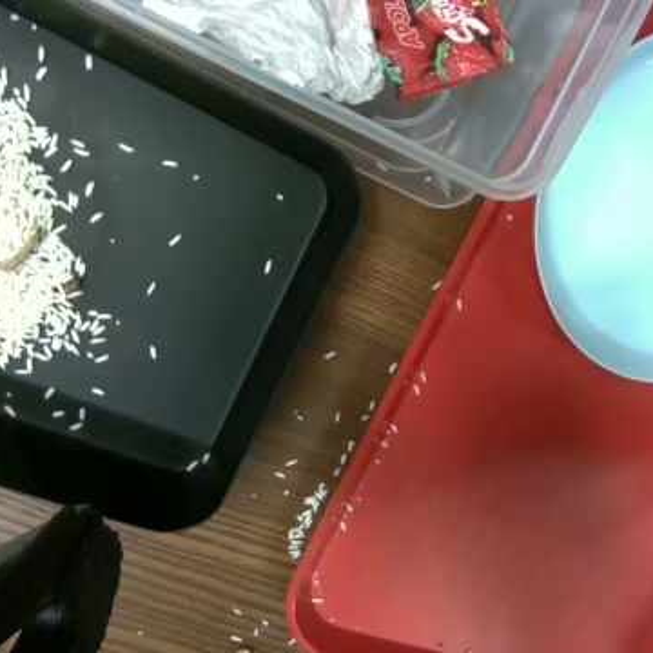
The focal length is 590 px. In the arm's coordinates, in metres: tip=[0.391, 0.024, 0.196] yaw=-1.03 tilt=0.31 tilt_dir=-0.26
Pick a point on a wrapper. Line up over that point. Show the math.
Wrapper: pixel (436, 37)
Going straight down, the gripper lands at: (306, 307)
Error right in the picture ≈ 0.049 m
Error up in the picture ≈ 0.111 m
Picture right, in the arm's axes = (cos(yaw), sin(yaw)) = (cos(-1.03), sin(-1.03)) = (0.515, -0.857)
Picture up, in the arm's axes = (-sin(yaw), cos(yaw)) = (0.857, 0.515)
Move = error right × picture right + error up × picture up = 0.049 × (0.515, -0.857) + 0.111 × (0.857, 0.515) = (0.120, 0.015) m
New position = tip + move = (0.391, 0.024) + (0.120, 0.015) = (0.511, 0.039) m
Distance to move = √(0.120² + 0.015²) = 0.121 m
Lined up to begin with (within 0.02 m)? 0.121 ≥ 0.02, so no
